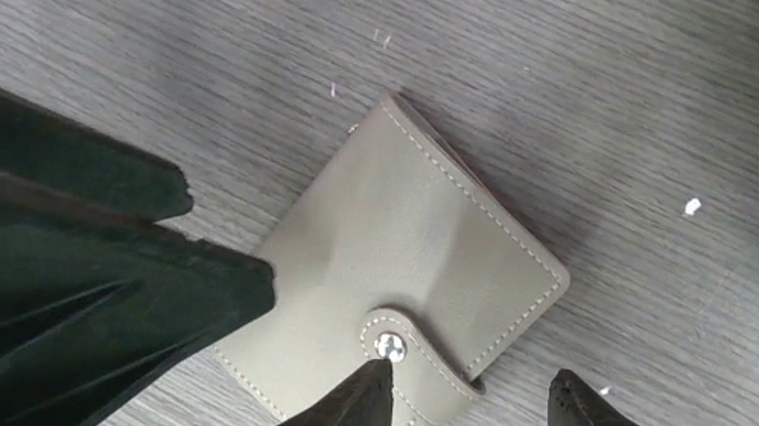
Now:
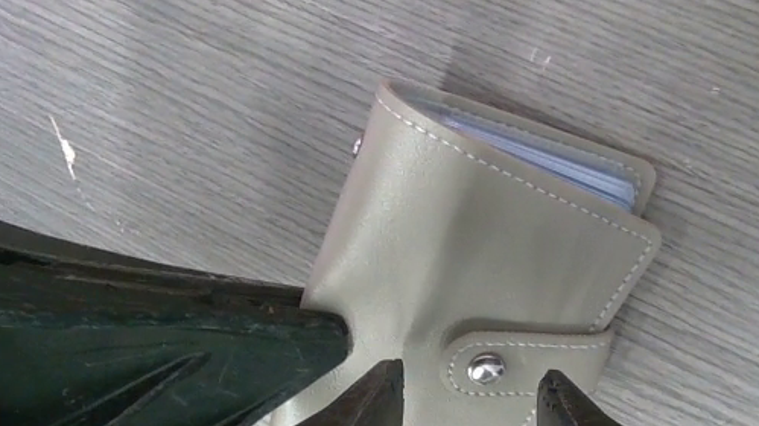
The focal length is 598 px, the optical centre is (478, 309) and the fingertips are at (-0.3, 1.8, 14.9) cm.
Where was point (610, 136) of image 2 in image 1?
[441, 108]
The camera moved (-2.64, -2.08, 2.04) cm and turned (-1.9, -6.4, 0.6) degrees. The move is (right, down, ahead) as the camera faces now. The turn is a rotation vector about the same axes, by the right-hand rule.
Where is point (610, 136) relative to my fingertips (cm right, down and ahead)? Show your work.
In image 1: (441, 108)
Lens distortion: small
Corrected for the turn = (441, 108) rotated by (1.9, 6.4, -0.6) degrees = (506, 86)
Shift in x = 506 - 610 = -104 px
Pixels from centre = 506 - 478 = 28 px
Depth = (focal length * move right - pixels from centre * move ahead) / shift = (598 * (-2.64) - 28 * 2.04) / (-104) = (-1578.72 - 57.12) / (-104) = -1635.84 / (-104) = 15.7 cm
Right of the camera = (x - centre x) * depth / focal length = (610 - 478) * 15.7 / 598 = 3.5 cm
Down from the camera = (y - centre y) * depth / focal length = (136 - 309) * 15.7 / 598 = -4.5 cm
From the fingertips = (right, down, depth) - fingertips = (3.5, -4.5, 15.7) - (-0.3, 1.8, 14.9) = (3.8, -6.3, 0.8) cm
If I closed now, would that point be between the fingertips? no
